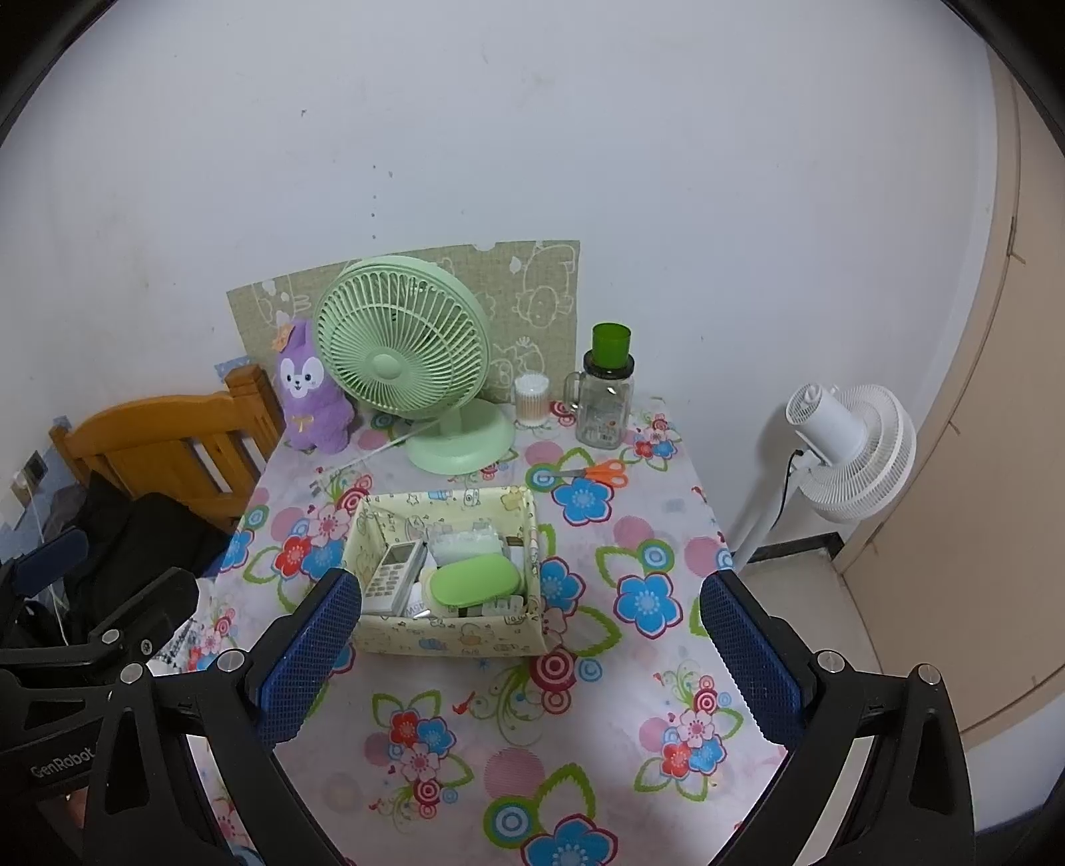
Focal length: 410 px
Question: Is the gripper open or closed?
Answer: The gripper is open, with its two jaws spread wide apart.

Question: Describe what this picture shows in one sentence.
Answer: A two-jawed gripper is held over a table with a floral tablecloth, on which there are a patterned box of small items, a green fan, a purple plush toy, a container of cotton swabs, orange-handled scissors and a glass jar, with a white fan standing beside the table.

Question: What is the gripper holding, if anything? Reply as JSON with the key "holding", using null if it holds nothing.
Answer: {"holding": null}

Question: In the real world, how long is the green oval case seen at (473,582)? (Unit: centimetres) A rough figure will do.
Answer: 9

